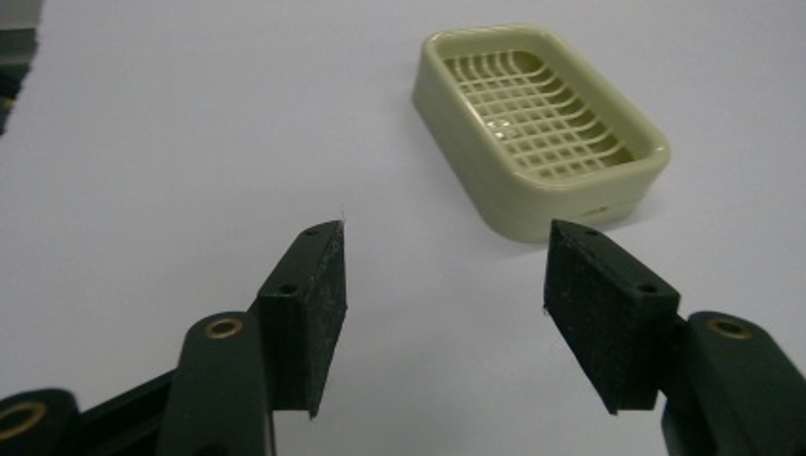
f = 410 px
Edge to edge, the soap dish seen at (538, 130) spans 132 millimeters.
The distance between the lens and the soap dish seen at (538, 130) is 205 millimeters.
